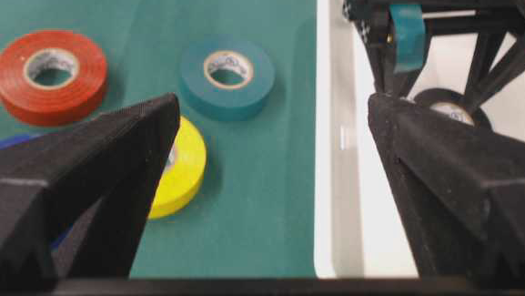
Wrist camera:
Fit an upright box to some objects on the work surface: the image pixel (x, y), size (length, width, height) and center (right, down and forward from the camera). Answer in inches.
1. blue tape roll: [214, 99], [2.7, 2.6, 0.7], [-1.0, -2.0, 17.3] in

